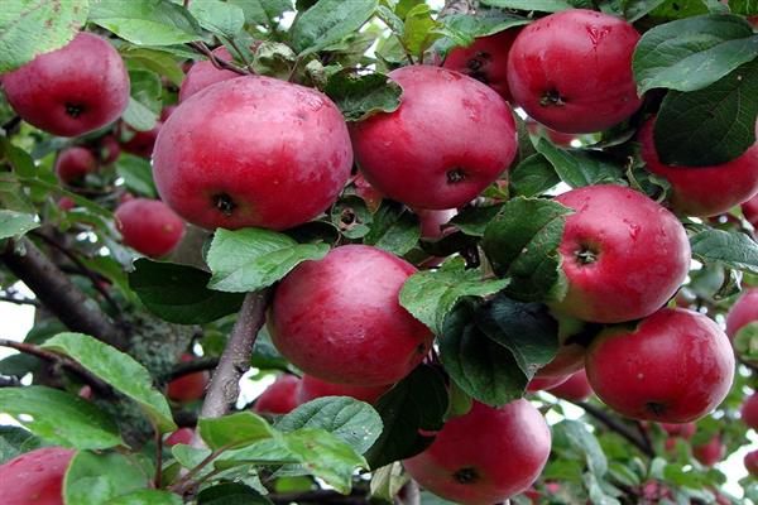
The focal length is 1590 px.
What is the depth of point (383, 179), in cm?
73.1
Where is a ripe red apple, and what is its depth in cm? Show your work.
Location: (252, 155)
Endpoints: (153, 166), (348, 145)
Size in pixels = √((348 − 153)² + (166 − 145)²) = 196 px
Real size ≈ 8.3 cm
Depth = focal length × real size ÷ size in pixels = 1590 × 8.3 ÷ 196 = 67.3 cm
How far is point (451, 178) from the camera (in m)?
0.732
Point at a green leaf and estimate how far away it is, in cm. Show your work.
Location: (116, 374)
Endpoints: (60, 333), (176, 426)
Size in pixels = √((176 − 60)² + (426 − 333)²) = 149 px
Real size ≈ 5.7 cm
Depth = focal length × real size ÷ size in pixels = 1590 × 5.7 ÷ 149 = 60.8 cm
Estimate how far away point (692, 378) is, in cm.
75.8
